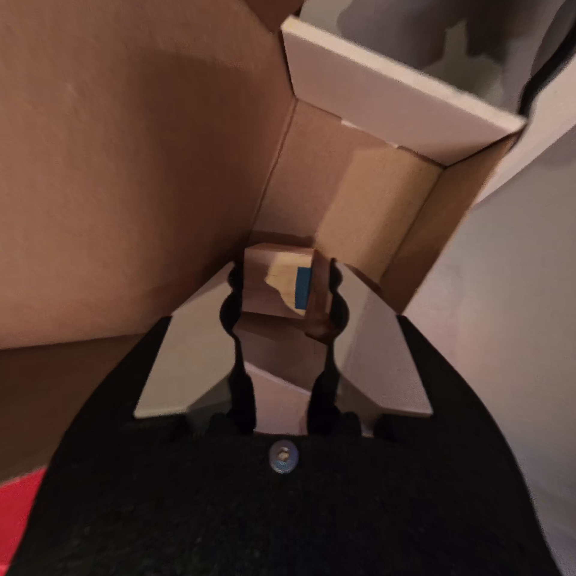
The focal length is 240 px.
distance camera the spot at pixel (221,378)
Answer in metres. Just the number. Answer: 0.069
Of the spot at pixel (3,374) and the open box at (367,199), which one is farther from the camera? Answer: open box at (367,199)
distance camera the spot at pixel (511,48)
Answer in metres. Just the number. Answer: 0.127
